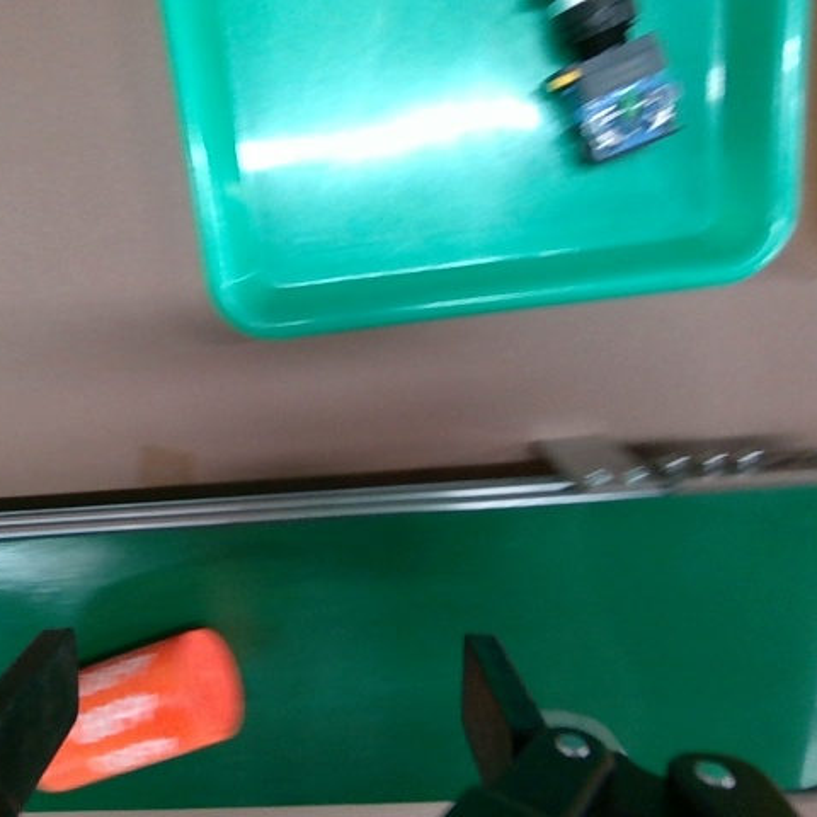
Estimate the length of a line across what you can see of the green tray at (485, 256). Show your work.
Physical size ≈ 25.7 cm
Opposite edges: (188, 169), (802, 169)
Apparent size = 802 − 188 = 614 px
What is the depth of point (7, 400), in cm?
34.2
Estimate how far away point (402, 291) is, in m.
0.302
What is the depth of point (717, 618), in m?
0.277
